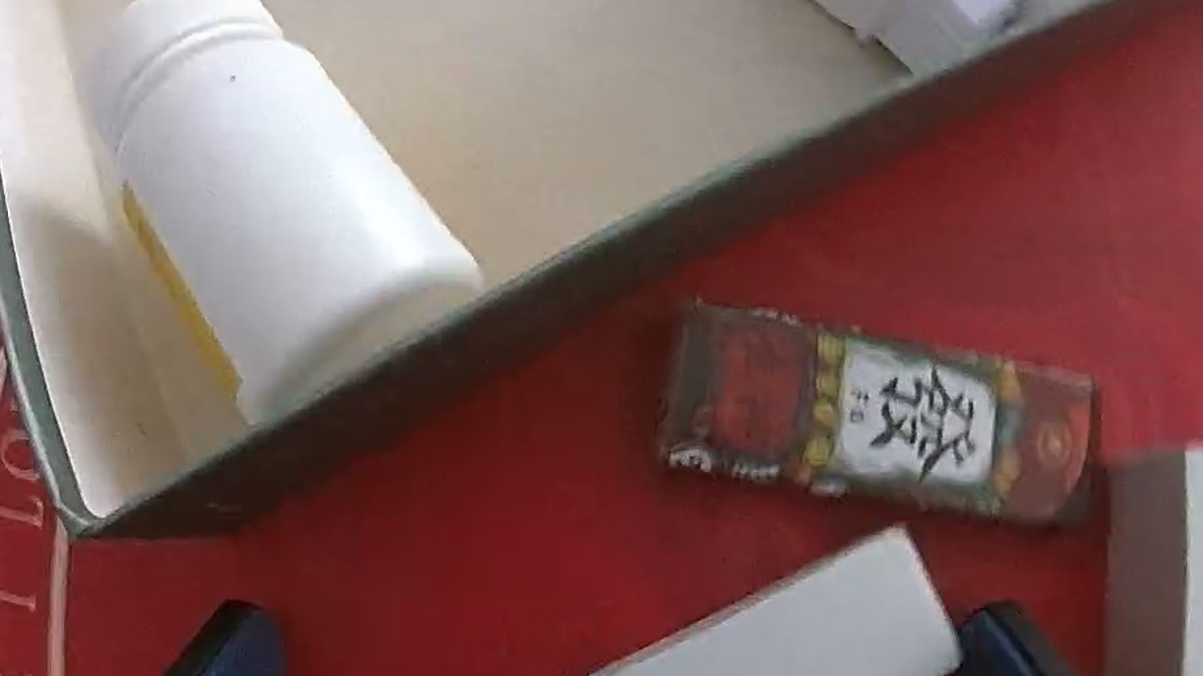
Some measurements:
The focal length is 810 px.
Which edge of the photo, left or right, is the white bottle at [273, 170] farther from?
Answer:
right
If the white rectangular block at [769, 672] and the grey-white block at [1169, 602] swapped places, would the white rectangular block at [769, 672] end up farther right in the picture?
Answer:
yes
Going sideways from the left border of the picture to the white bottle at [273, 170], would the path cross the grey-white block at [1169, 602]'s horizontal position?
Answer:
no
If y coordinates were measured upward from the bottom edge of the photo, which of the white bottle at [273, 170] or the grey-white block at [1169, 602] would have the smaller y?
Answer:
the grey-white block
